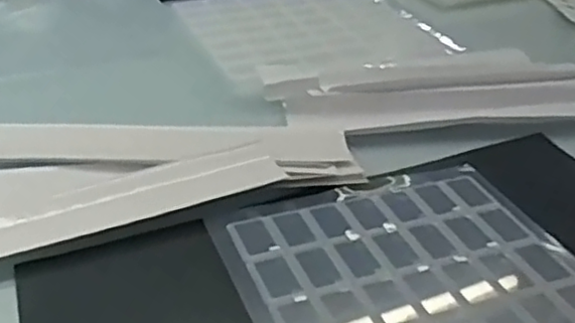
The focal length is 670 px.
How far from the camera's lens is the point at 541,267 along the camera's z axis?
1.662 feet

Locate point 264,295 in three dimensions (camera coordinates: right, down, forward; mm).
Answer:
(-17, 91, 467)

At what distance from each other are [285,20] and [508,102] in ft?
0.91

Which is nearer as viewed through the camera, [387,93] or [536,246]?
[536,246]

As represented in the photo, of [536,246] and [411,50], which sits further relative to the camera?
[411,50]

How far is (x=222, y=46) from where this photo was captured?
0.75 meters

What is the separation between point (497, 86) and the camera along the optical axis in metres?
0.71

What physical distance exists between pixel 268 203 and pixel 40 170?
18.7 centimetres

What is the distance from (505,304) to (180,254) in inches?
9.09

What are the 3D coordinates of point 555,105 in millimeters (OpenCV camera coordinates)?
(266, -58, 703)

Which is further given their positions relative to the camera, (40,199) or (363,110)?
(363,110)

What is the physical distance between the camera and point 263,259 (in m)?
0.48

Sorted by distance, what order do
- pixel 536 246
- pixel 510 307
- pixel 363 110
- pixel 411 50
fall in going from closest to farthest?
pixel 510 307, pixel 536 246, pixel 363 110, pixel 411 50

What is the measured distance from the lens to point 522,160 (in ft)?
2.10

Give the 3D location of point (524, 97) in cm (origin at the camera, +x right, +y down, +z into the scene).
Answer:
(23.8, -6.6, 70.9)

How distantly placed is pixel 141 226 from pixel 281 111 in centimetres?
21.7

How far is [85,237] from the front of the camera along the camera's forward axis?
0.48 metres

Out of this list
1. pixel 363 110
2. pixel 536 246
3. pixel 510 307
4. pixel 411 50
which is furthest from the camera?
pixel 411 50

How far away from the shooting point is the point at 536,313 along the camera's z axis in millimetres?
474

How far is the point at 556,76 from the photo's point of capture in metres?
0.74

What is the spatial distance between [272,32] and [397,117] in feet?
0.67

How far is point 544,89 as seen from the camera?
0.72 meters

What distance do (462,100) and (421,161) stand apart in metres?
0.10
